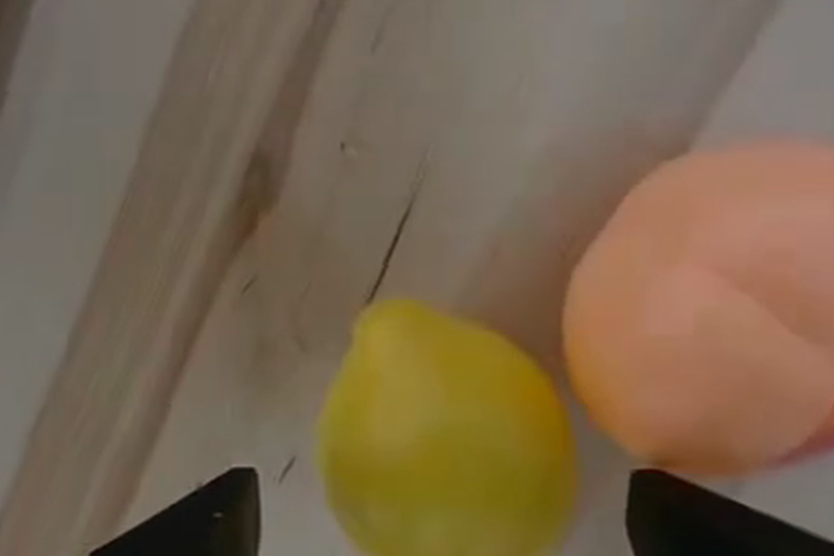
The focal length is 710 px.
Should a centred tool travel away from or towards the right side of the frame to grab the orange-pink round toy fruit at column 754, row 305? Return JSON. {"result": "towards"}
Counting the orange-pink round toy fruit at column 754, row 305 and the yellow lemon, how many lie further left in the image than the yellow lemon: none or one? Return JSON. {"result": "none"}
